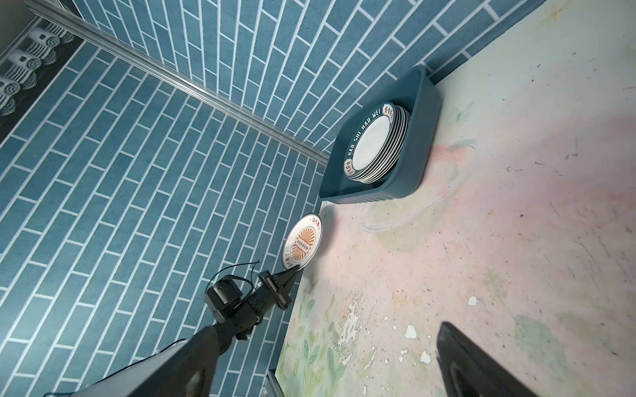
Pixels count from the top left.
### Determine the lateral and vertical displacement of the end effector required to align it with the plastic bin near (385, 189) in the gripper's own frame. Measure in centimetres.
Shift 11.4 cm to the right and 6.3 cm down.

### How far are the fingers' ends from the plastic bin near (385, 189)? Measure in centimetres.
Around 33.0 cm to the plastic bin.

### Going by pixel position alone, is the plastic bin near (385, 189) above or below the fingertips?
In the picture, the plastic bin near (385, 189) is above the fingertips.

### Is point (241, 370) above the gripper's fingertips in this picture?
No.

